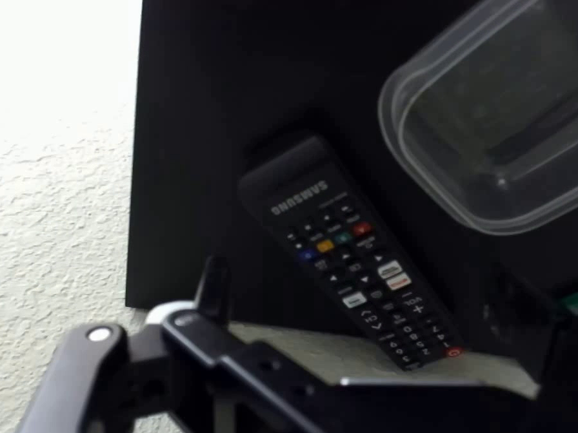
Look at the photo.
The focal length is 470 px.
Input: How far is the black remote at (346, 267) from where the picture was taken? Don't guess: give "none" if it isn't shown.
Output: ~8.6 inches
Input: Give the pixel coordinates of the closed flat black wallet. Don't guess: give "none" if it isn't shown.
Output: none
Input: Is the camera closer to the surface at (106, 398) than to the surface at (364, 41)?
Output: yep
